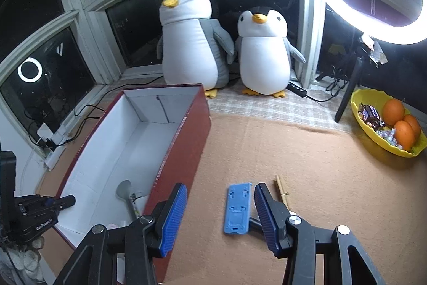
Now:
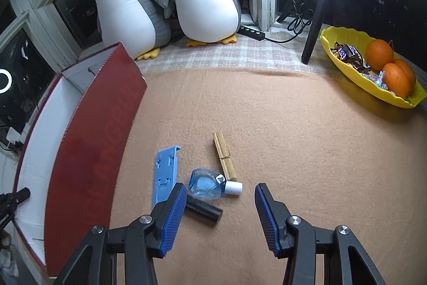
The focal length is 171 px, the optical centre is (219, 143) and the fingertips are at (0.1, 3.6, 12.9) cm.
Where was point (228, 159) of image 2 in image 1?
[287, 195]
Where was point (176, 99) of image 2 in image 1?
[240, 143]
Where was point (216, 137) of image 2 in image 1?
[278, 179]
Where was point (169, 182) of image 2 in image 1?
[244, 210]
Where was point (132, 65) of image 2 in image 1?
[206, 106]
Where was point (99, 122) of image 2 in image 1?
[185, 154]
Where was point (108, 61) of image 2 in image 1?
[194, 101]
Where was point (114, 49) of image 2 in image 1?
[196, 89]
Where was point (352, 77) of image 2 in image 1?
[370, 135]
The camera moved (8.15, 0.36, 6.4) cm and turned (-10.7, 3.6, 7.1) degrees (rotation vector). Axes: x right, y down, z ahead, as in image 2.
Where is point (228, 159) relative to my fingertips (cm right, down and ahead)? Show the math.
In image 1: (287, 195)
Lens distortion: too large to triangulate
Depth by eye: about 18.4 cm
Right of the camera = (x - centre x) * depth / focal length = (228 - 219) * 18.4 / 171 = 1.0 cm
Down from the camera = (y - centre y) * depth / focal length = (159 - 143) * 18.4 / 171 = 1.7 cm
Offset = (right, down, depth) - fingertips = (1.0, 1.7, 18.4) - (0.1, 3.6, 12.9) = (0.9, -1.9, 5.5) cm
If I closed now, would that point be between the fingertips? no
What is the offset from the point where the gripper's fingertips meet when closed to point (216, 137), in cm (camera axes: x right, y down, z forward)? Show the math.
In image 1: (278, 179)
Lens distortion: too large to triangulate
Depth by eye: about 20.0 cm
Right of the camera = (x - centre x) * depth / focal length = (216 - 219) * 20.0 / 171 = -0.4 cm
Down from the camera = (y - centre y) * depth / focal length = (137 - 143) * 20.0 / 171 = -0.7 cm
Offset = (right, down, depth) - fingertips = (-0.4, -0.7, 20.0) - (0.1, 3.6, 12.9) = (-0.5, -4.3, 7.1) cm
If I closed now, would that point be between the fingertips? no
